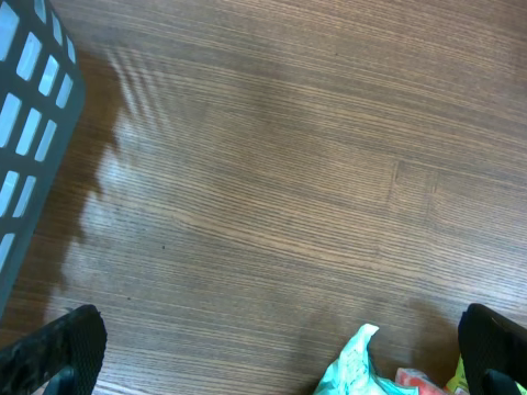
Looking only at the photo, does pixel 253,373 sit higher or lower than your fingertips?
lower
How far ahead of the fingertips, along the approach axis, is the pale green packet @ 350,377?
9.9 cm
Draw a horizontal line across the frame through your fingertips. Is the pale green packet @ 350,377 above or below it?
below
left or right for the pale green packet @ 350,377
right
